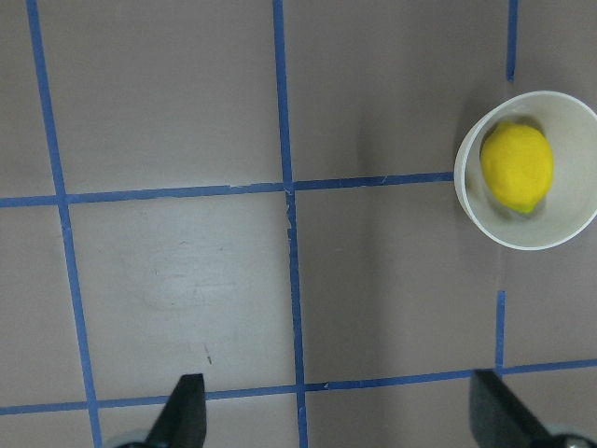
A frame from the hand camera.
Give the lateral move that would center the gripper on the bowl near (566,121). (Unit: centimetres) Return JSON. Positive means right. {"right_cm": 24.6}
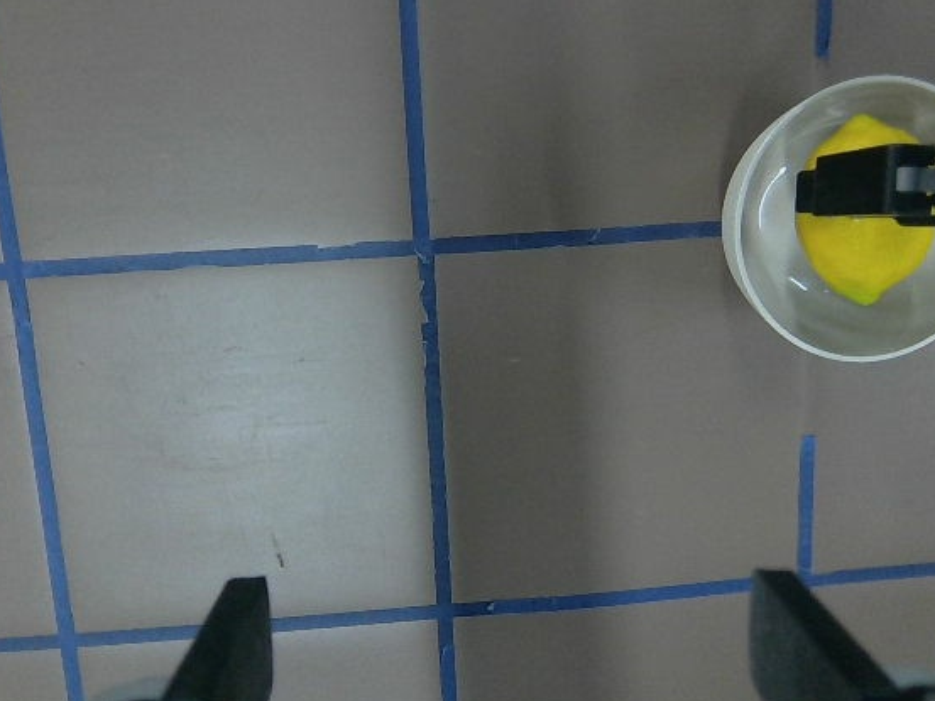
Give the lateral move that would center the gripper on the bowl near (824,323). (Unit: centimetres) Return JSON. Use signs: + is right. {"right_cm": 20.5}
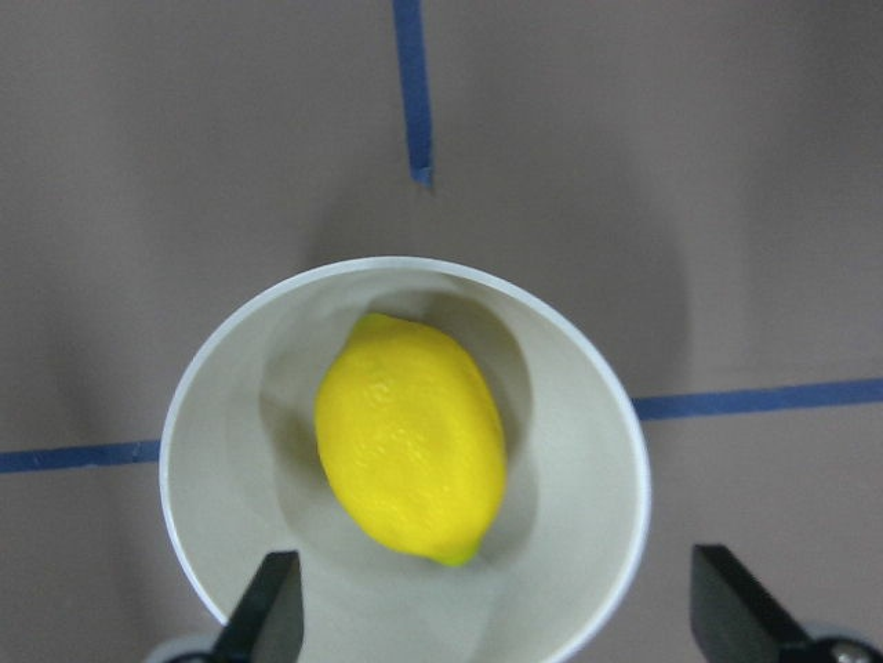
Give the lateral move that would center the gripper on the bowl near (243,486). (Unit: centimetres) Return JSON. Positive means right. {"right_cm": -8.4}
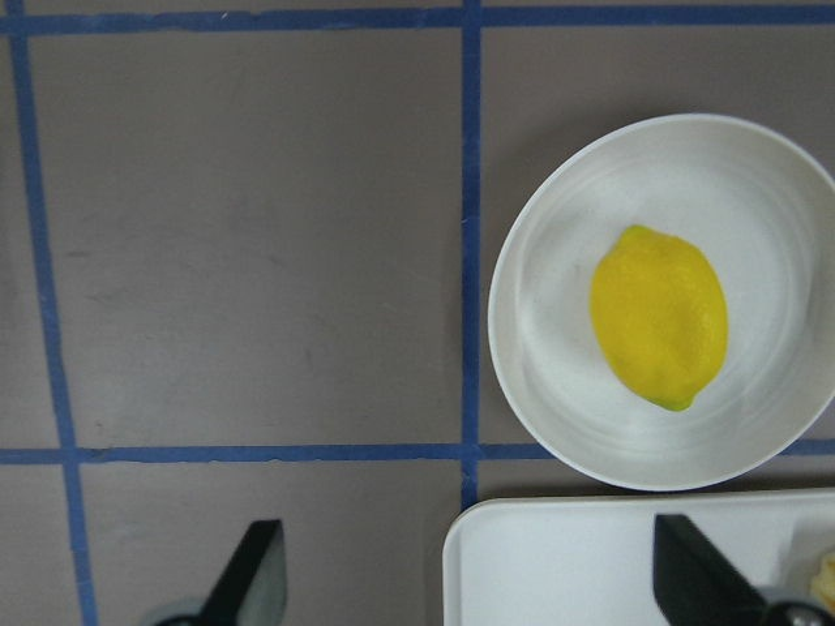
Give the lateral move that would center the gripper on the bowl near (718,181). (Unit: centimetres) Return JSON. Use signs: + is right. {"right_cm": 14.4}
